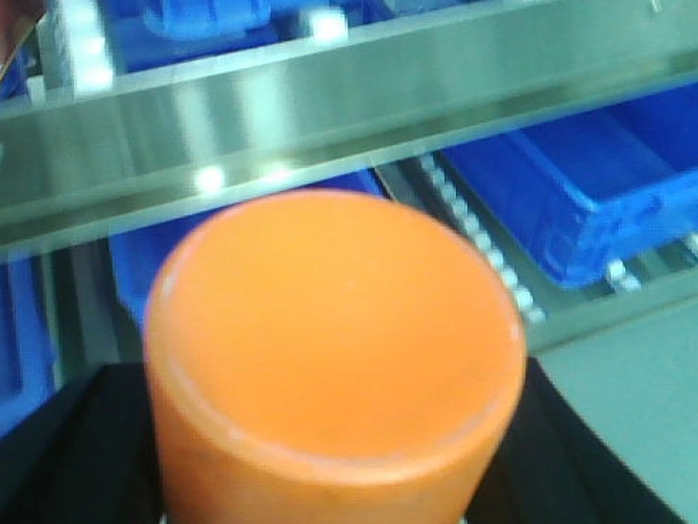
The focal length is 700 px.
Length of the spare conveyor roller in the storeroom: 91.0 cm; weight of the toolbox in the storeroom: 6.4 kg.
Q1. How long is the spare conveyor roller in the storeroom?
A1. The spare conveyor roller is 91.0 cm long.

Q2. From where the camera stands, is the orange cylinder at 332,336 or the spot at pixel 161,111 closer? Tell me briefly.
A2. The closer one is the orange cylinder at 332,336.

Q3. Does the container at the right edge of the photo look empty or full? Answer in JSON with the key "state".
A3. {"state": "empty"}

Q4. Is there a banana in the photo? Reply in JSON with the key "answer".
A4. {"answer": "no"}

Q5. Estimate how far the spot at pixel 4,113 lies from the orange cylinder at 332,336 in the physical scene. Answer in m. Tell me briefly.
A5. Around 0.348 metres.

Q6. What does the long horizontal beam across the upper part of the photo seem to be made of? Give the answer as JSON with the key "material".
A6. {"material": "metal"}

